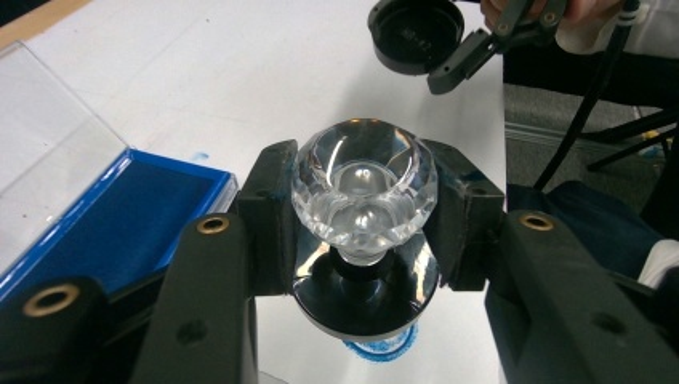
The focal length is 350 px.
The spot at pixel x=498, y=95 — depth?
The depth is 0.320 metres.

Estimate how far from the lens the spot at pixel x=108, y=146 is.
0.276 metres or so.

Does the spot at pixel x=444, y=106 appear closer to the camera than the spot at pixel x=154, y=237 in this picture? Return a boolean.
false

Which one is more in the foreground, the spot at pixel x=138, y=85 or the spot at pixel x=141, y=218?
It looks like the spot at pixel x=141, y=218 is nearer.

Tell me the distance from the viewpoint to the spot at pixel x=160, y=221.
Close to 0.214 metres.

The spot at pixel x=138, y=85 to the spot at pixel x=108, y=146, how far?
approx 0.082 metres

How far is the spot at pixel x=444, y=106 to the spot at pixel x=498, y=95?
Somewhere around 0.057 metres.

